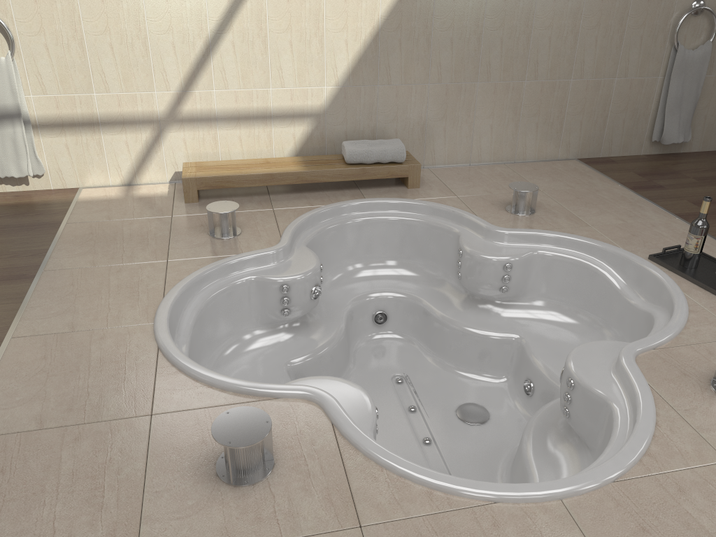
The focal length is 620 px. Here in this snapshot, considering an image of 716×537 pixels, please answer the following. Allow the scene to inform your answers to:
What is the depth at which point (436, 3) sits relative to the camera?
133 inches

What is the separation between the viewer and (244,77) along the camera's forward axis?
3338 millimetres

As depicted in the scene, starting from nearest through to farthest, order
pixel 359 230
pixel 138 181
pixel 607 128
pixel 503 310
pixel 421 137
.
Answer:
pixel 503 310 → pixel 359 230 → pixel 138 181 → pixel 421 137 → pixel 607 128

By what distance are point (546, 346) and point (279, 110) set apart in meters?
1.90

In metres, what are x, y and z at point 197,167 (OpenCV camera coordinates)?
(-0.86, -0.54, 3.31)

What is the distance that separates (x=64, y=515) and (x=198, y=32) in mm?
2496

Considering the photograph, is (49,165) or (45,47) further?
(49,165)

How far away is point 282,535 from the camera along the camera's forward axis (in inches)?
55.9

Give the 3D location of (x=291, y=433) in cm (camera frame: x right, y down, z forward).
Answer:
(-18, 46, 171)

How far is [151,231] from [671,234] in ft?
8.09

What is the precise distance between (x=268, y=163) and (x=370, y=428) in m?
1.97

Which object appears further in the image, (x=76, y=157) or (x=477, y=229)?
(x=76, y=157)

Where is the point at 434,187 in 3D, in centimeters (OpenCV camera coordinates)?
(43, -46, 350)

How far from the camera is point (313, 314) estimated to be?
2.96 m

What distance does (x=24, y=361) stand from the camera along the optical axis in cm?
199

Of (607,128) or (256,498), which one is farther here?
(607,128)

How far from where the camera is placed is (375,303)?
3.23 m

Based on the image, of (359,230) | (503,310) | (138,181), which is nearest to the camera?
(503,310)

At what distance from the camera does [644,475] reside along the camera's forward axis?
5.24 ft

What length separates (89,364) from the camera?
6.50 ft

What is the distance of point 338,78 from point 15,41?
1.62 metres

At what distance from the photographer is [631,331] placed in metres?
2.67

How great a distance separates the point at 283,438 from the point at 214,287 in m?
1.01
